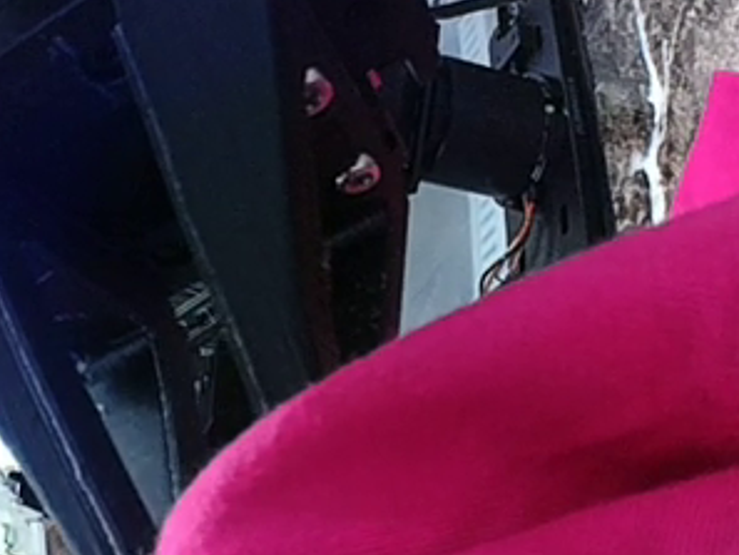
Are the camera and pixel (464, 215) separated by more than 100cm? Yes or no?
no
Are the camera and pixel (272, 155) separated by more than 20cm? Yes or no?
no
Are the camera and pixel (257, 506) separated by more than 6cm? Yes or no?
yes
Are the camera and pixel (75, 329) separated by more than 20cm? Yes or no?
no
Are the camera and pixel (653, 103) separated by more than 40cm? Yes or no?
no
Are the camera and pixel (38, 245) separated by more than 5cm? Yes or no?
yes
